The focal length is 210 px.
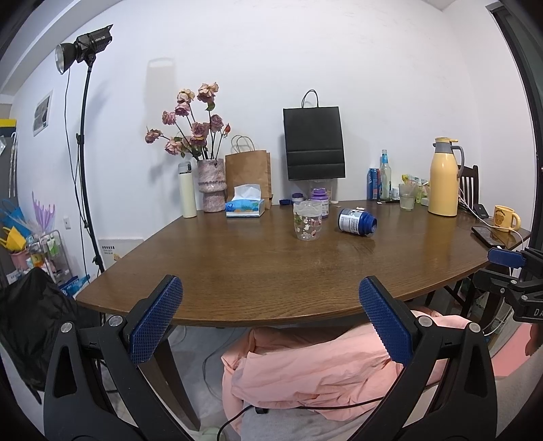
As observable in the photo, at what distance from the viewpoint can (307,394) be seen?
0.188 meters

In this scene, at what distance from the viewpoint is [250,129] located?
93.1cm

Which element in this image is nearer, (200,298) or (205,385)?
(200,298)

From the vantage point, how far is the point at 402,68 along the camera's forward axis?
832mm

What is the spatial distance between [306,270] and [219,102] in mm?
897

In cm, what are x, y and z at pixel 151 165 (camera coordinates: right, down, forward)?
(-63.5, -27.0, 95.8)

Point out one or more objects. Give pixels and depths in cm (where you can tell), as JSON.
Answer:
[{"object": "wooden table", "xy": [272, 271], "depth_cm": 37.1}, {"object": "flower vase", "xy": [211, 185], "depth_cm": 87.7}, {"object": "white label", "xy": [354, 221], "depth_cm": 50.2}, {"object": "clear flower-printed cup", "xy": [307, 221]}, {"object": "tissue box", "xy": [245, 205], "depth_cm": 77.1}]

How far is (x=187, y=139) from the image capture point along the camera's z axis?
0.796 meters

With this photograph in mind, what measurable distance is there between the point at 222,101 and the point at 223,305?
37.00 inches

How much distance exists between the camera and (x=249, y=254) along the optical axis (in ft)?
1.477

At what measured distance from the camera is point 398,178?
3.272 ft

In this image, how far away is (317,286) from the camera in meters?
0.314

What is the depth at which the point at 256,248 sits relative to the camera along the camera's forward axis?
1.580 feet

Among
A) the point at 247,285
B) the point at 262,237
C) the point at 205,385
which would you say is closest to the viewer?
the point at 247,285

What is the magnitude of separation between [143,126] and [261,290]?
108.5 cm

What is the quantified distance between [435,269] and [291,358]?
30.4 cm

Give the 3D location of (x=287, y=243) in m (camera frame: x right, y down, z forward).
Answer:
(0.042, 0.065, 0.503)

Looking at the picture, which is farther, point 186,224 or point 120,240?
point 120,240
